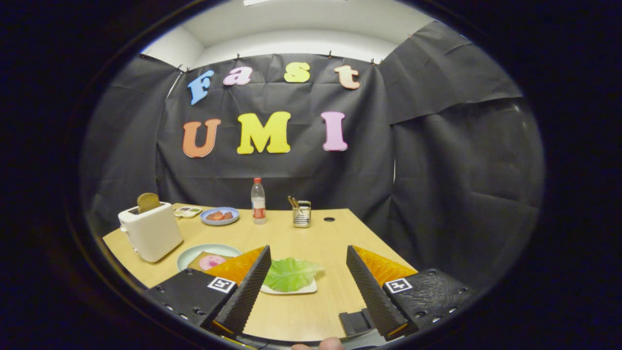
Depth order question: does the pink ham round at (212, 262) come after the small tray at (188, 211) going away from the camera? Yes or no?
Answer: No
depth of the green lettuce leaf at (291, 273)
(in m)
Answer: Around 0.292 metres
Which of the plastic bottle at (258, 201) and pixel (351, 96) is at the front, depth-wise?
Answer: The plastic bottle at (258, 201)
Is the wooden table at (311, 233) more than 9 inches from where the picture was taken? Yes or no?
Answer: Yes
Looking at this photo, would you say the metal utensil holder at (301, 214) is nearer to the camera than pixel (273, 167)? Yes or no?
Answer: Yes
